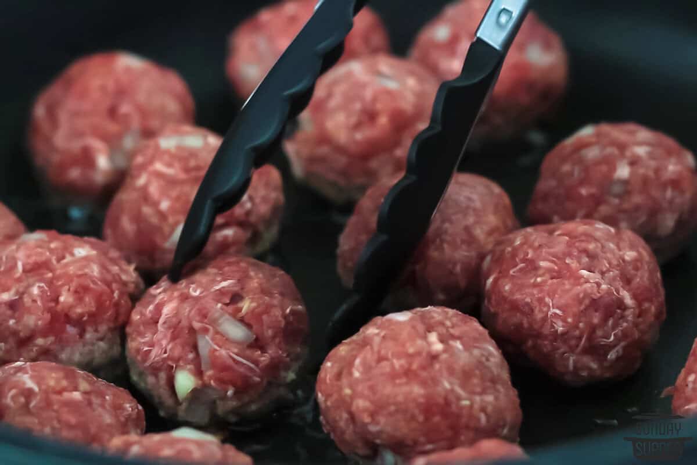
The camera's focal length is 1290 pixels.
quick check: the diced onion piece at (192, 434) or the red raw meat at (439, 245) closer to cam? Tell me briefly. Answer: The nearer one is the diced onion piece.
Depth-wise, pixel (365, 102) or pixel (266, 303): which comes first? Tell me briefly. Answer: Should be pixel (266, 303).
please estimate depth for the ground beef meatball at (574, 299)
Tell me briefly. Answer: Approximately 277 mm.
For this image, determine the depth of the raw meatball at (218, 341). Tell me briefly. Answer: Close to 277 mm.
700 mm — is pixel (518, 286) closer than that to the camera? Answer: Yes
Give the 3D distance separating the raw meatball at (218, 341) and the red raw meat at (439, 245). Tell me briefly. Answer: It comes to 59 mm.
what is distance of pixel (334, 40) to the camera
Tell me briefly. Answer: It's 271 mm away.
